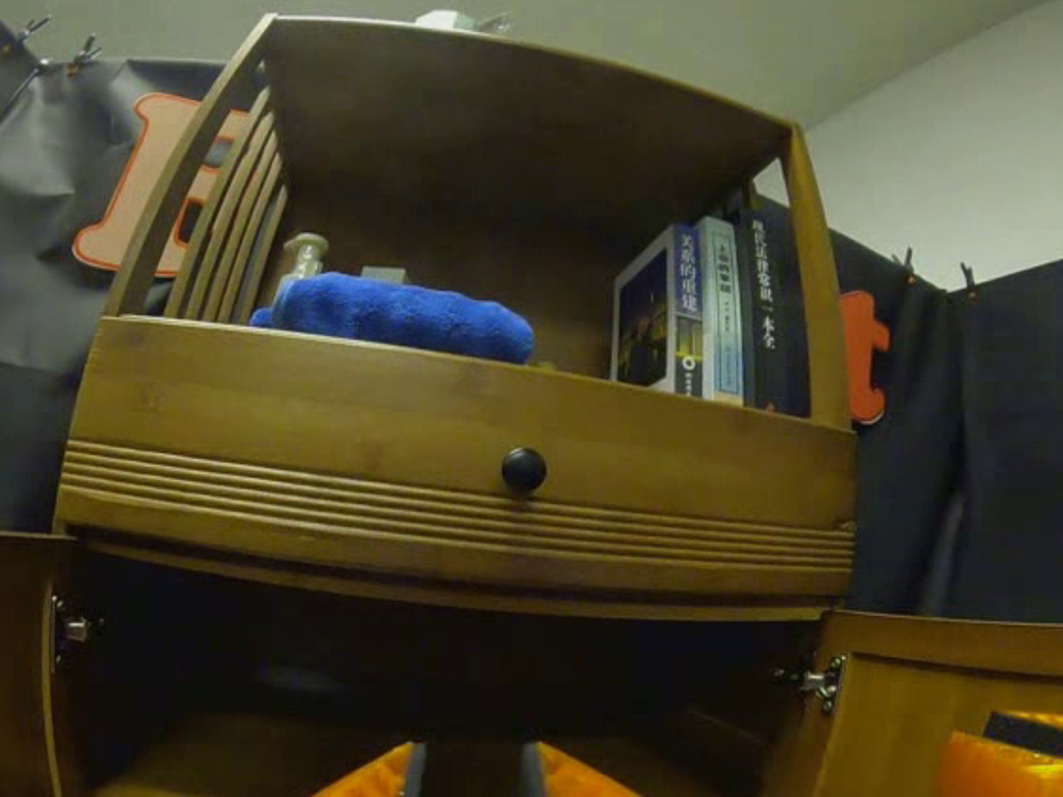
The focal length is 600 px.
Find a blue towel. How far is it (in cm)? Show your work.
Pixel: (401, 314)
Opposite edges: (276, 296), (532, 334)
Apparent size = sqrt((532 - 276)^2 + (334 - 296)^2) = 259 px
Physical size: about 17.8 cm
Distance = focal length * physical size / apparent size = 600 * 17.8 / 259 = 41.2 cm
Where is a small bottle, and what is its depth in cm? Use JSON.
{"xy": [303, 254], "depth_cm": 58.0}
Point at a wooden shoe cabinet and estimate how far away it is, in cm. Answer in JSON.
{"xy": [452, 476], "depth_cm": 33.7}
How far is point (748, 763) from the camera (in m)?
0.427
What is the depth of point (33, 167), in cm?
58.5
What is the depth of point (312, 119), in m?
0.598
